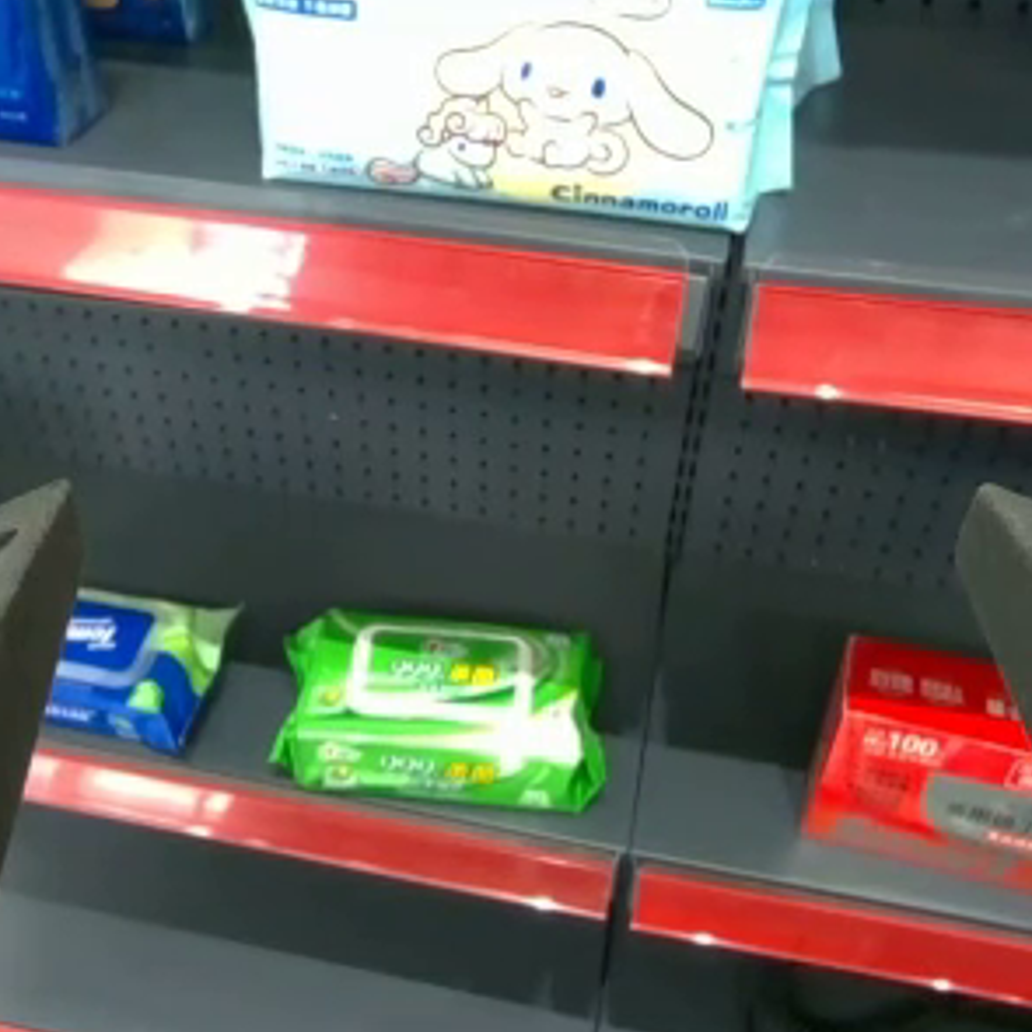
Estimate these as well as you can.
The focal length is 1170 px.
The true width of the green wipes pack at (439,711) is 11 cm.
As the crow flies, the cartoon-printed tissue pack at (550,64) to the red box at (928,792) is 47 cm.
Along its longest axis, the green wipes pack at (439,711) measures 18 cm.
